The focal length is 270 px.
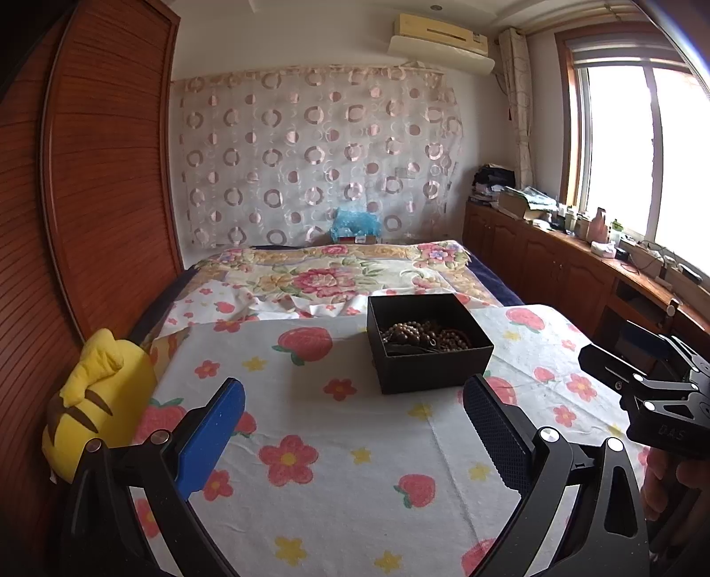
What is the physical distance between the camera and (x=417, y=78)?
5.150ft

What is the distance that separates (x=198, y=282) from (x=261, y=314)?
46.1 centimetres

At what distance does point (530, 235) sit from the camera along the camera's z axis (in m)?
1.449

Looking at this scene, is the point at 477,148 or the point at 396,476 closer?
the point at 396,476

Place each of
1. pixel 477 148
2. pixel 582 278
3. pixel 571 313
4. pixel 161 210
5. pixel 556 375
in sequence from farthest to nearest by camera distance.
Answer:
pixel 477 148, pixel 571 313, pixel 582 278, pixel 161 210, pixel 556 375

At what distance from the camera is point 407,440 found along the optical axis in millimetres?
238

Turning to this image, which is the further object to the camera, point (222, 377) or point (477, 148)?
point (477, 148)

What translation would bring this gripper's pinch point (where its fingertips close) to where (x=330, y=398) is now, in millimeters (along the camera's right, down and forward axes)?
(-26, 71, 156)

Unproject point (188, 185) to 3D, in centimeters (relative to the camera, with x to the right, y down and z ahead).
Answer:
(-131.7, -92.7, 173.7)

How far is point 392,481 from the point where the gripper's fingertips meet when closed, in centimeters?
14.4

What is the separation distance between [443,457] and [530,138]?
7.831 ft

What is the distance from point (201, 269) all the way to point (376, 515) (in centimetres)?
126.8

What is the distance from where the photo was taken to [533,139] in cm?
155.8

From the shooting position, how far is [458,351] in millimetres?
270

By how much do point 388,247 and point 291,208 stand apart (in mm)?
951

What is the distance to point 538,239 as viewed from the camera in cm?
138.7

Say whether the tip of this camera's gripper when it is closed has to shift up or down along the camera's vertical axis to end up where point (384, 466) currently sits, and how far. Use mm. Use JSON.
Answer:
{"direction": "down", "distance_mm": 114}

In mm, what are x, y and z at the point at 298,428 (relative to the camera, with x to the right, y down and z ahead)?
(-56, 127, 250)

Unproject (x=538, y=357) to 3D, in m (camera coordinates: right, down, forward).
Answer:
(0.273, 0.083, 0.333)

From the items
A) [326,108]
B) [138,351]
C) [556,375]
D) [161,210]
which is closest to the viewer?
[556,375]

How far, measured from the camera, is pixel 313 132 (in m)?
1.735

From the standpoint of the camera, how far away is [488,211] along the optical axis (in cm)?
186.6

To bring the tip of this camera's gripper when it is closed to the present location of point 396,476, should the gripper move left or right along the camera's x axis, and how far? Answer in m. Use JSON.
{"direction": "right", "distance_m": 0.038}

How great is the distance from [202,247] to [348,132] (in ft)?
4.890

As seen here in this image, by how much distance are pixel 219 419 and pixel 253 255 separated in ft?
4.546

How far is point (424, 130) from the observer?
179.5cm

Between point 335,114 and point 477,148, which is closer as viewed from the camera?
point 335,114
